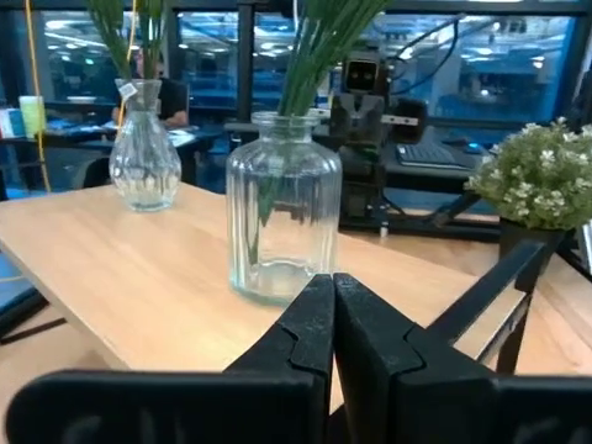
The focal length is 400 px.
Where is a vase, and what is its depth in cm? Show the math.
Pixel: (283, 168)
Opposite edges: (284, 117), (284, 304)
Size in the image = 304 - 117 = 187 px
Actual size ≈ 9.8 cm
Distance = focal length * actual size / size in the image = 400 * 9.8 / 187 = 21.0 cm
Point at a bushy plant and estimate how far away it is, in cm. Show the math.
Pixel: (545, 179)
Opposite edges: (525, 128), (563, 229)
Size in the image = sqrt((563 - 525)^2 + (229 - 128)^2) = 108 px
Actual size ≈ 15.1 cm
Distance = focal length * actual size / size in the image = 400 * 15.1 / 108 = 55.9 cm
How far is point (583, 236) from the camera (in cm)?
64.4
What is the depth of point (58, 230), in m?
0.311
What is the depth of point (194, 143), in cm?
221.2
